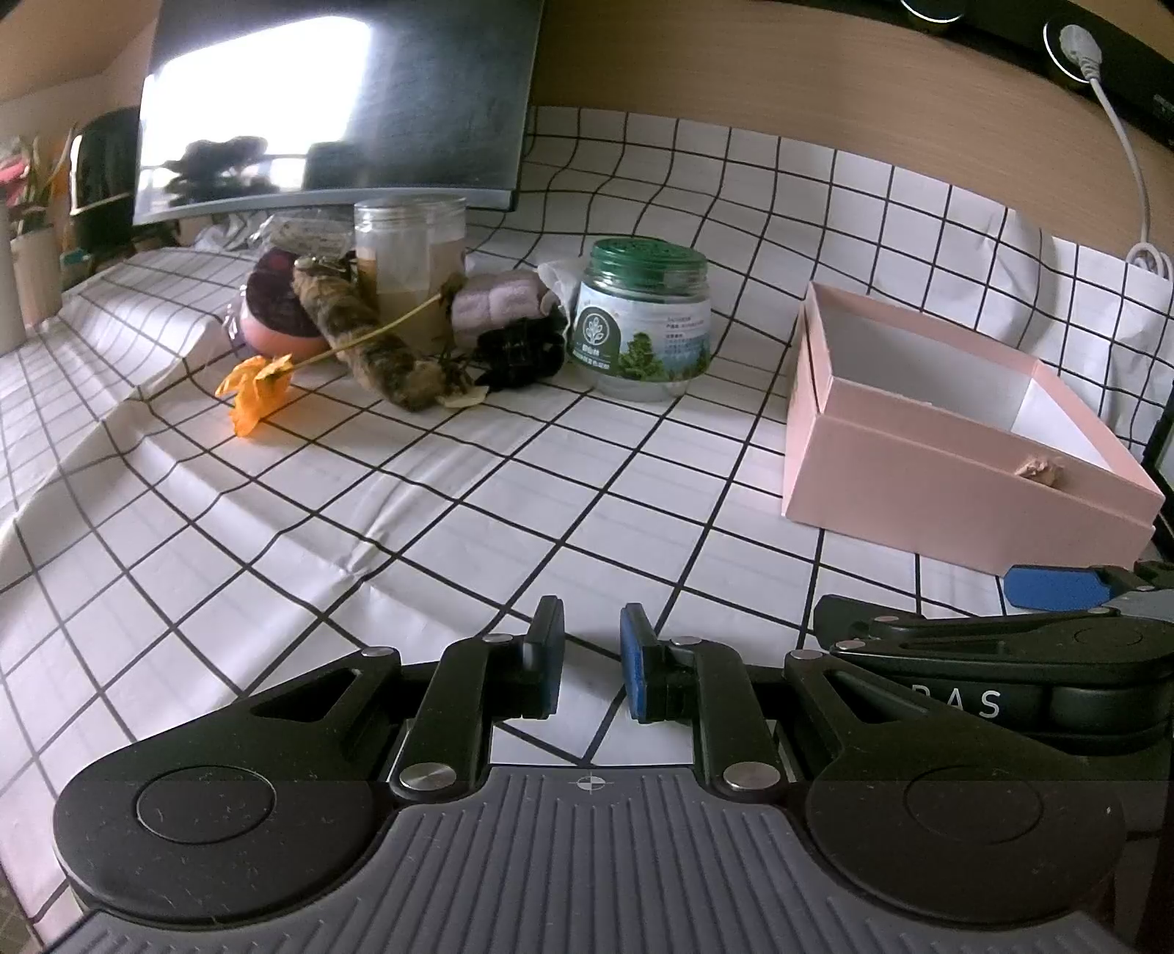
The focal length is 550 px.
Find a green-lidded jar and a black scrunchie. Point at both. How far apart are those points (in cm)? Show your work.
Green-lidded jar: at (643, 320), depth: about 27.5 cm
Black scrunchie: at (522, 353), depth: about 29.6 cm
Gap in the image plane: about 6.7 cm
Depth gap = 29.6 - 27.5 = 2.1 cm
Distance = sqrt(gap in the image plane^2 + depth gap^2) = sqrt(6.7^2 + 2.1^2) = 7.0 cm
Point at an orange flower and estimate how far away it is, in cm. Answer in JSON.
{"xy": [257, 382], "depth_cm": 23.8}
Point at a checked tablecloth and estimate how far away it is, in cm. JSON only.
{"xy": [412, 514], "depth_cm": 21.1}
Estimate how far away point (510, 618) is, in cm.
17.4
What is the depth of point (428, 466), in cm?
24.0
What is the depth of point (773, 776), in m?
0.058
